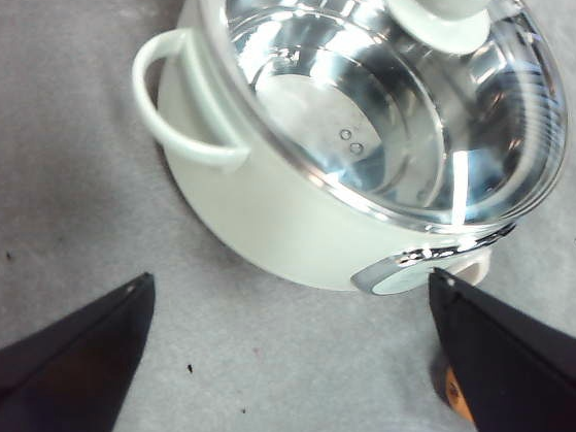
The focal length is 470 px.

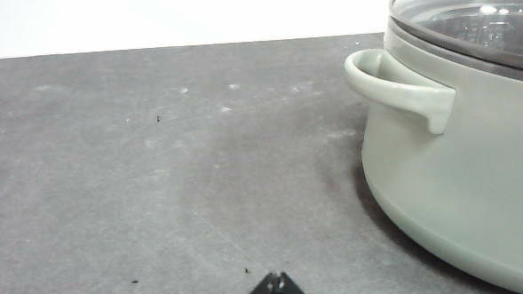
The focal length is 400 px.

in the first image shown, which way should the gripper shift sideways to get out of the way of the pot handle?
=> Right.
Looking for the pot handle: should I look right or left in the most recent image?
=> Right.
